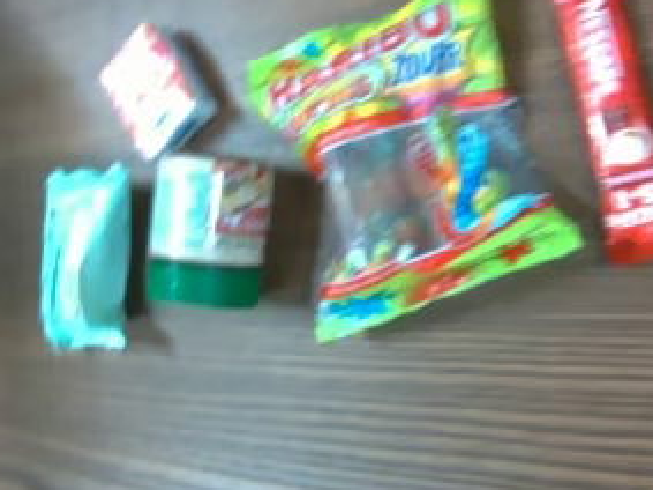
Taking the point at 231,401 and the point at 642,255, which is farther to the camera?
the point at 231,401

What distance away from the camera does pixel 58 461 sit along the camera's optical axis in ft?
1.74

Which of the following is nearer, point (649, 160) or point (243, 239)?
point (649, 160)

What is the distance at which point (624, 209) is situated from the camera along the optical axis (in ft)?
1.19

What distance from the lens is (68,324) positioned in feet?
1.56

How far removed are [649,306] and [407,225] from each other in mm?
118

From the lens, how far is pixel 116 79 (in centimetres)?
47.7

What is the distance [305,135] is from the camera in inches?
15.32

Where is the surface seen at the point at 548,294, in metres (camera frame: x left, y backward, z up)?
(-0.109, -0.386, -0.025)

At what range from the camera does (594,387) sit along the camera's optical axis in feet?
1.23

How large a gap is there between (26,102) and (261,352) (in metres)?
0.27

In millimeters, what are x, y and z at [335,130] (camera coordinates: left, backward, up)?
(-4, -377, 57)

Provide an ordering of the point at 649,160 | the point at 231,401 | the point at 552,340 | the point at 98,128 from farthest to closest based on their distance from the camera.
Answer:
the point at 98,128
the point at 231,401
the point at 552,340
the point at 649,160

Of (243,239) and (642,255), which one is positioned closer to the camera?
(642,255)

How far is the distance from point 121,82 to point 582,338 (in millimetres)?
313

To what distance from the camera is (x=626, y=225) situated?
14.24 inches

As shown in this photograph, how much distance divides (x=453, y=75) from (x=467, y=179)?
52mm

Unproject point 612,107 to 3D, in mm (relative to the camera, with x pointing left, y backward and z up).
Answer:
(-132, -364, 64)

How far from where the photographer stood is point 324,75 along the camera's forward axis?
395mm

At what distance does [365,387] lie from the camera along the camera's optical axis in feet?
1.40

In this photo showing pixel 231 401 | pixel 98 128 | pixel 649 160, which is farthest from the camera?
pixel 98 128

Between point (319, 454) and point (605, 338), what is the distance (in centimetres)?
17.1

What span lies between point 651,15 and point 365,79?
0.14m
